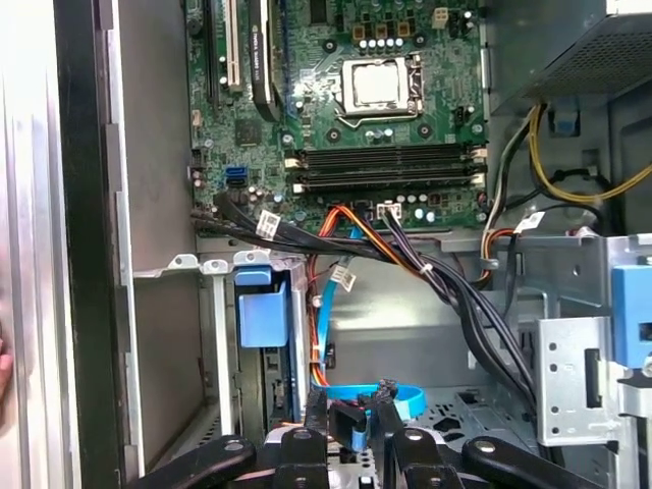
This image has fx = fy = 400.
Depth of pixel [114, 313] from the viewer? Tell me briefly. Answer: The estimated depth of pixel [114, 313] from the camera is 0.187 metres.
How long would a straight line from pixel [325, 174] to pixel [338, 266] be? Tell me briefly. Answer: Taking depth into account, pixel [325, 174] and pixel [338, 266] are 0.078 metres apart.
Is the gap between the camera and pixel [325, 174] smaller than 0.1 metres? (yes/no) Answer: no
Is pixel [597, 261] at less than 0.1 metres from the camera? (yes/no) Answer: no
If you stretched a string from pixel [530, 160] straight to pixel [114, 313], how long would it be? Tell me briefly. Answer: The segment joining pixel [530, 160] and pixel [114, 313] has a length of 0.304 metres.
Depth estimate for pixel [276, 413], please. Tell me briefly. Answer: Measured from the camera, pixel [276, 413] is 0.204 metres away.
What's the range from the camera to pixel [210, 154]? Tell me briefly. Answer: From the lens, pixel [210, 154] is about 0.339 metres away.
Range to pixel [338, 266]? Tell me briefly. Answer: Pixel [338, 266] appears at a camera distance of 0.300 metres.
